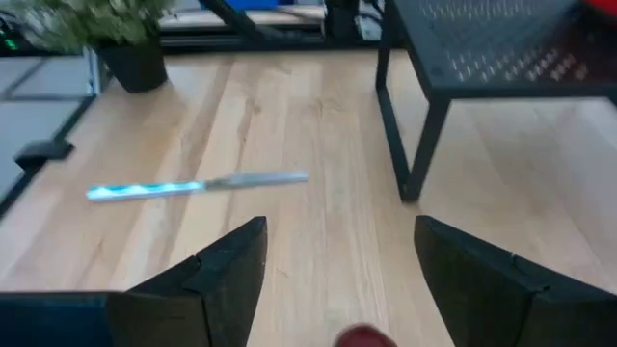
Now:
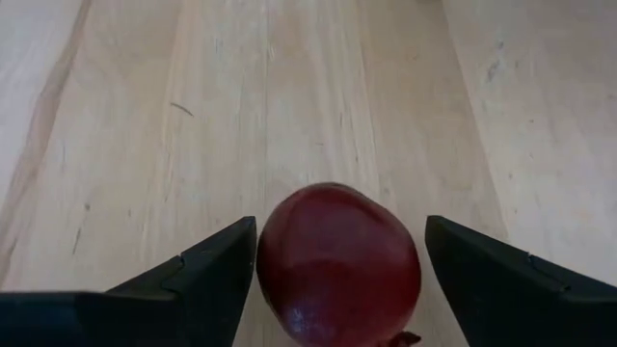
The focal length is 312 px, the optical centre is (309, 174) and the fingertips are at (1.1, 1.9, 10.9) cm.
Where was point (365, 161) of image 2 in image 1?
[381, 309]
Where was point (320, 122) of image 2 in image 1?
[355, 284]
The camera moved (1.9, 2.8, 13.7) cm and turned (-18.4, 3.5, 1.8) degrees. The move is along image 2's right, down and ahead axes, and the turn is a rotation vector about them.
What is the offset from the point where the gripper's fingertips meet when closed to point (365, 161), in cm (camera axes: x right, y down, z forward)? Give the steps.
Match in image 1: (381, 309)
Lens distortion: small
With the camera's turn undone = (381, 309) rotated by (18.4, -3.5, -1.8) degrees = (359, 199)
Shift in y = 199 - 161 = 38 px
Pixels from centre = 199 - 174 = 25 px
Depth = (focal length · move down - pixels from centre · move ahead) / shift = (312 · 2.8 - 25 · 13.7) / 38 = (873.6 - 342.5) / 38 = 531.1 / 38 = 14.0 cm
Right of the camera = (x - centre x) · depth / focal length = (365 - 309) · 14.0 / 312 = 2.5 cm
Down from the camera = (y - centre y) · depth / focal length = (161 - 174) · 14.0 / 312 = -0.6 cm
Offset = (right, down, depth) - fingertips = (2.5, -0.6, 14.0) - (1.1, 1.9, 10.9) = (1.4, -2.5, 3.1) cm
If I closed now, would that point be between the fingertips? no
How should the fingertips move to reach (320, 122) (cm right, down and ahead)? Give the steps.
Match in image 1: (355, 284)
Lens distortion: small
With the camera's turn undone = (355, 284) rotated by (18.4, -3.5, -1.8) degrees = (335, 178)
Shift in y = 178 - 122 = 56 px
Pixels from centre = 178 - 174 = 4 px
Depth = (focal length · move down - pixels from centre · move ahead) / shift = (312 · 2.8 - 4 · 13.7) / 56 = (873.6 - 54.8) / 56 = 818.8 / 56 = 14.6 cm
Right of the camera = (x - centre x) · depth / focal length = (320 - 309) · 14.6 / 312 = 0.5 cm
Down from the camera = (y - centre y) · depth / focal length = (122 - 174) · 14.6 / 312 = -2.4 cm
Offset = (right, down, depth) - fingertips = (0.5, -2.4, 14.6) - (1.1, 1.9, 10.9) = (-0.6, -4.3, 3.7) cm
If I closed now, would that point be between the fingertips? no
